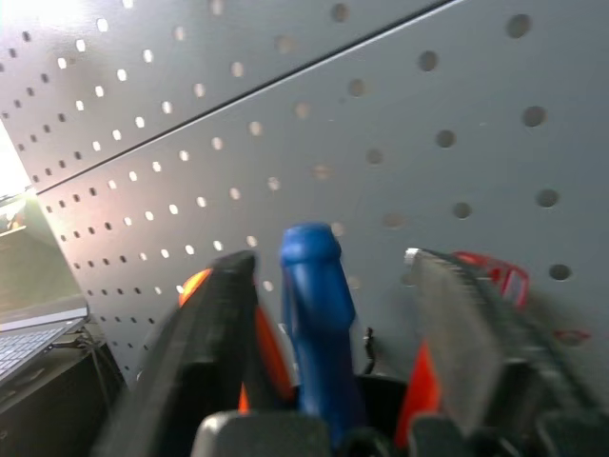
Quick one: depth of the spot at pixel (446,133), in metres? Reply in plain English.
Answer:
The estimated depth of the spot at pixel (446,133) from the camera is 0.128m.
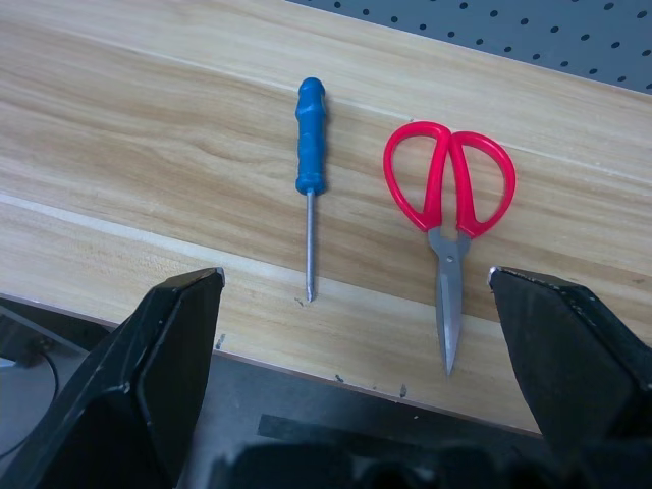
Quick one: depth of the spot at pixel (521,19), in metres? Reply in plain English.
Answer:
The estimated depth of the spot at pixel (521,19) from the camera is 0.311m.
